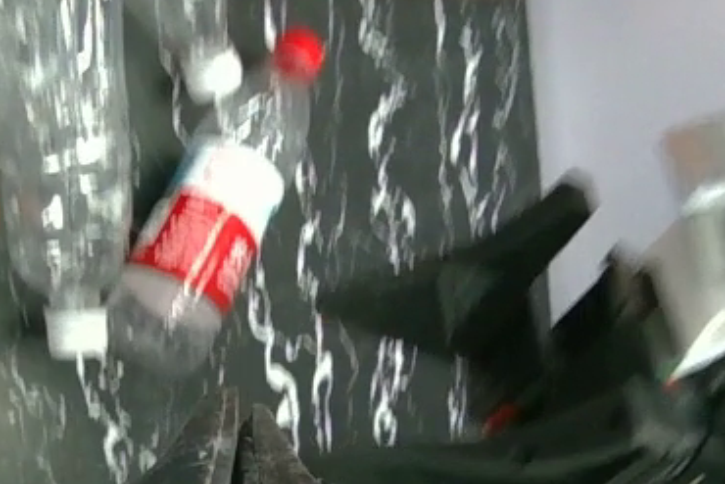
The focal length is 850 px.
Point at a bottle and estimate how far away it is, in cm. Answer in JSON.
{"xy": [196, 243], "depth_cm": 45.8}
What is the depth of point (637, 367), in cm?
27.9
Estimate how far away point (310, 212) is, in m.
0.60
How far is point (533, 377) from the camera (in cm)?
33.8
